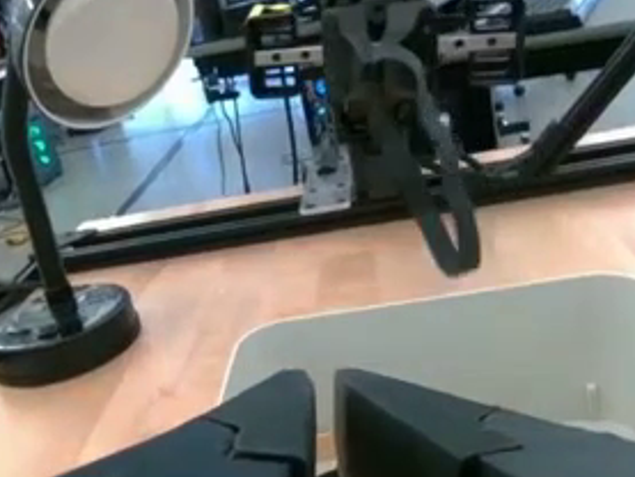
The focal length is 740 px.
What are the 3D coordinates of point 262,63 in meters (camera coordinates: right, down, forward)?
(-0.040, -0.122, 0.523)

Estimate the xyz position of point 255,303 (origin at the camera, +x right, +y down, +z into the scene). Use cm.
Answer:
(-5.2, 5.4, 60.5)

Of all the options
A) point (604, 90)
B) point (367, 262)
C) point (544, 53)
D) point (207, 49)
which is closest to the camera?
point (367, 262)

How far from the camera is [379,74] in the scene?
45.5 cm

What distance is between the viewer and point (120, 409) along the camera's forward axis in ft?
1.590

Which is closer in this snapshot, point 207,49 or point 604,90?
point 604,90

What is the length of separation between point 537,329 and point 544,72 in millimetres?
836

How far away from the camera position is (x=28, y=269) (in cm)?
72.3

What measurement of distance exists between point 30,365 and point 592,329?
0.385m

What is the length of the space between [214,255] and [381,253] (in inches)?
6.80

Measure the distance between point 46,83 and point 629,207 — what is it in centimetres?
47.5

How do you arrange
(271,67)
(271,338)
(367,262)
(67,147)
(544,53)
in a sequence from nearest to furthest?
(271,338) → (271,67) → (367,262) → (544,53) → (67,147)

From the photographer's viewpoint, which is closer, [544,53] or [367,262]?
[367,262]

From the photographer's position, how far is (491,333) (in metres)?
0.379

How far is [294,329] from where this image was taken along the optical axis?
380mm

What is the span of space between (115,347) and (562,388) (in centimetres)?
33.0

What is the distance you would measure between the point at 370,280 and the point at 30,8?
12.66 inches

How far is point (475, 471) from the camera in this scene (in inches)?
2.72

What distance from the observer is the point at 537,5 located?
119.1 cm

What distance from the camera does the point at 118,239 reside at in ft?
2.611

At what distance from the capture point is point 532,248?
1.982 feet

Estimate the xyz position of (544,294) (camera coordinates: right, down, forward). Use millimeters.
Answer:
(109, 28, 372)

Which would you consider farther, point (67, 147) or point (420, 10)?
point (67, 147)
